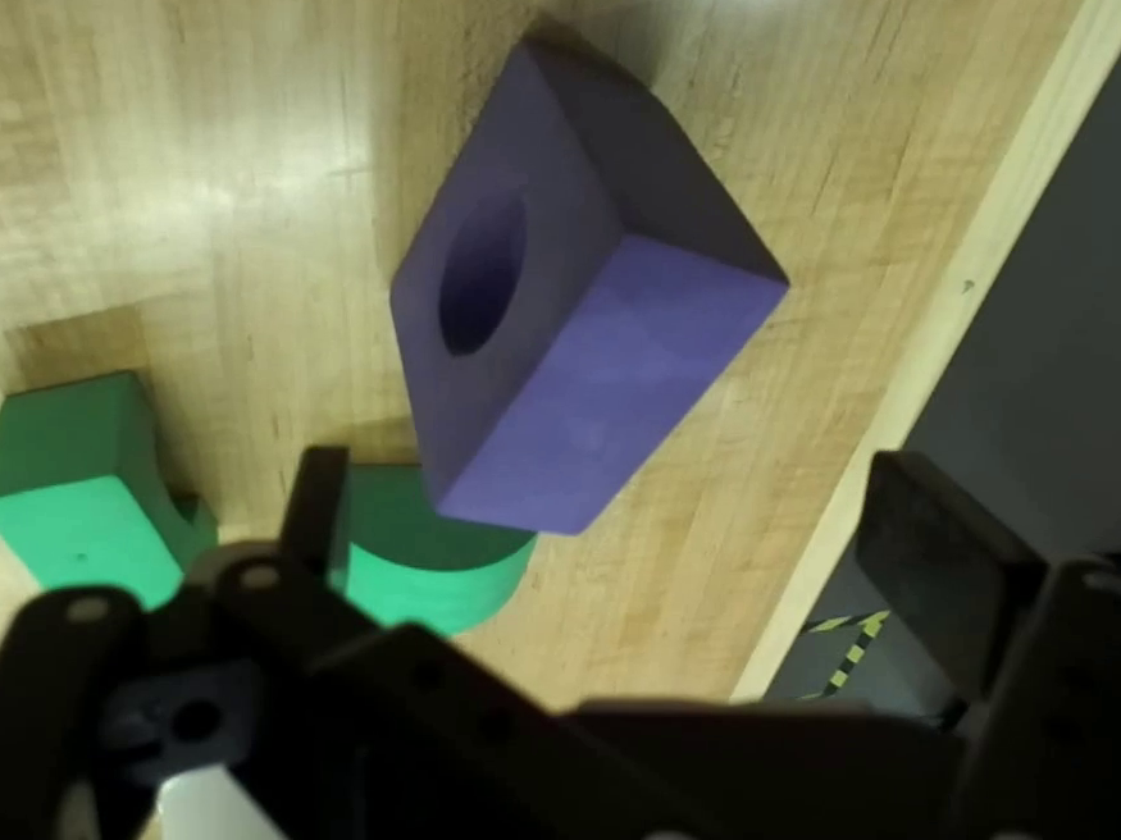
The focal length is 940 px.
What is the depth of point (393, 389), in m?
0.28
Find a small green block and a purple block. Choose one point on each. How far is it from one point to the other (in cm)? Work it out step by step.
Small green block: at (80, 508), depth ≈ 23.5 cm
Purple block: at (592, 284), depth ≈ 16.1 cm
Difference in the image plane ≈ 12.6 cm
Depth difference = 23.5 - 16.1 = 7.4 cm
Distance = √(difference in the image plane² + depth difference²) = √(12.6² + 7.4²) = 14.6 cm
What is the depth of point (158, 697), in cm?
10.8
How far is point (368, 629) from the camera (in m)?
0.10
